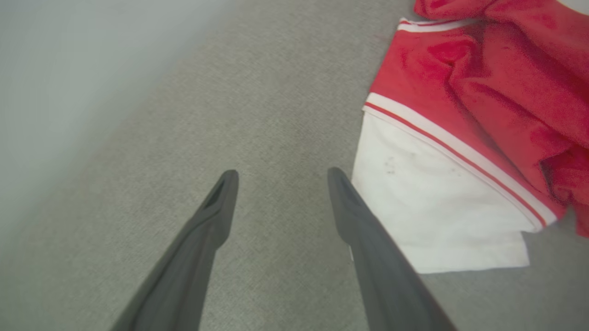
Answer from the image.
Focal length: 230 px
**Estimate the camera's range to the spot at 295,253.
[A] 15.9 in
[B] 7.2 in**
B

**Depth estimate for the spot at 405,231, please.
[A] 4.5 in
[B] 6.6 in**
B

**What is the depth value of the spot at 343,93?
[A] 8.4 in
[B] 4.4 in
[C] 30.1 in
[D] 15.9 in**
A

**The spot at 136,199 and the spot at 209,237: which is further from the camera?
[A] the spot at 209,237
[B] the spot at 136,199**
B

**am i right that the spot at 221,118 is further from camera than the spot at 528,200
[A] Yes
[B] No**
A

